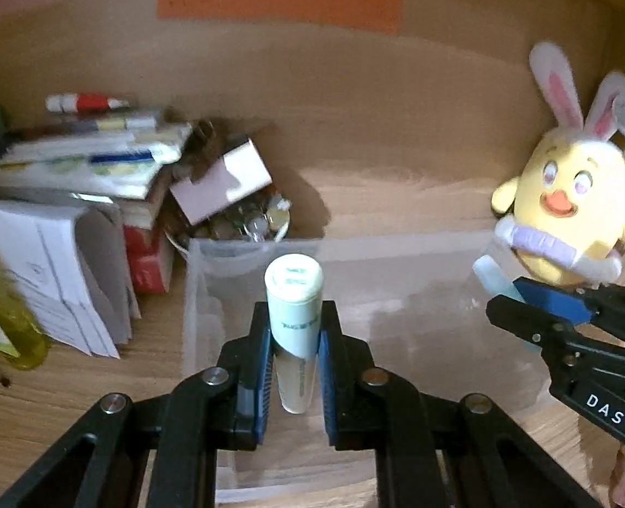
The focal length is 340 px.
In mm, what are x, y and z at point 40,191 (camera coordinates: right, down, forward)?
(-160, -34, 148)

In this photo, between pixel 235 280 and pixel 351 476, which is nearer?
pixel 351 476

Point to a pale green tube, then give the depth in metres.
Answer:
(294, 312), 0.087 metres

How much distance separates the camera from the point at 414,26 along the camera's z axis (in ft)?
0.803

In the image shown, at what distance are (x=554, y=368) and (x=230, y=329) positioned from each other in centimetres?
23.0

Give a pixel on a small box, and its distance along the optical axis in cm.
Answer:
[223, 183], 24.1 cm

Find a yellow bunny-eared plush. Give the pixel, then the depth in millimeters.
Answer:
(571, 208), 274 millimeters

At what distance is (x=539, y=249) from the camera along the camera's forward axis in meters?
0.292

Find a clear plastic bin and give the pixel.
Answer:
[434,257]

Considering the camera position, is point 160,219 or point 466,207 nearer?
point 160,219

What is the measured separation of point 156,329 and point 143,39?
24.3 centimetres

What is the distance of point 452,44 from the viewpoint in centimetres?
26.0

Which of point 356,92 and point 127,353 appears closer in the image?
point 127,353

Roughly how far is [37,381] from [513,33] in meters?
0.552

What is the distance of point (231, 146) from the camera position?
0.774 feet

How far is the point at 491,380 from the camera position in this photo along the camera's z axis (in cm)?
24.6

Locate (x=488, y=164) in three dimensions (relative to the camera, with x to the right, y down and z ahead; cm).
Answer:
(22.0, -10.7, 36.7)

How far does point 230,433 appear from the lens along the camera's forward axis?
0.066 metres

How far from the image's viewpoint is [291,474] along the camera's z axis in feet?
0.602

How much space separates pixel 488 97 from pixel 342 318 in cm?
28.1

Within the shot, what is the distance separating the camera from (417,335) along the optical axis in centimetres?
27.7
